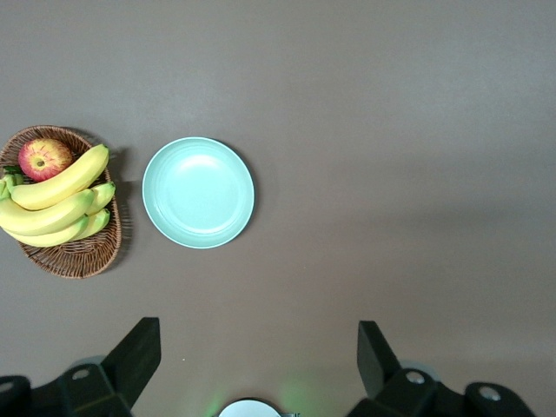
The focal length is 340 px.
Horizontally in the image, is the wicker basket located at (78,256) on the left or the right of the mint-green plate located at (198,192)?
left
As seen in the frame, should the wicker basket located at (78,256) be carried up or down to reach the mint-green plate located at (198,192)?
up
Is the gripper opening of 8 centimeters wide enough to fit around the mint-green plate located at (198,192)? Answer yes or no.
no
